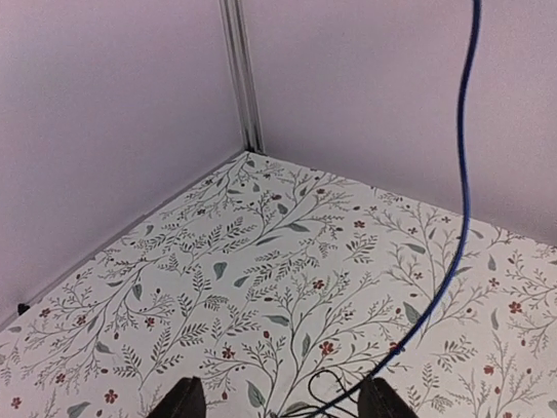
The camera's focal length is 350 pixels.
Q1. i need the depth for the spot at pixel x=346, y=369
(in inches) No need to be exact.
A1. approximately 13 in

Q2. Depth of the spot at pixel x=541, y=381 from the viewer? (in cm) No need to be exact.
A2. approximately 26 cm

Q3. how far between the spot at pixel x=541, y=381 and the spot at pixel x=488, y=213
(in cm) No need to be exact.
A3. approximately 31 cm

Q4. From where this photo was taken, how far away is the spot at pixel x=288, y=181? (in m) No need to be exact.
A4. approximately 0.62 m

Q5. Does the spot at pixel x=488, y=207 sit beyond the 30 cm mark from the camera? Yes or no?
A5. yes

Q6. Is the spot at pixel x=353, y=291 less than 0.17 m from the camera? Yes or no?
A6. no

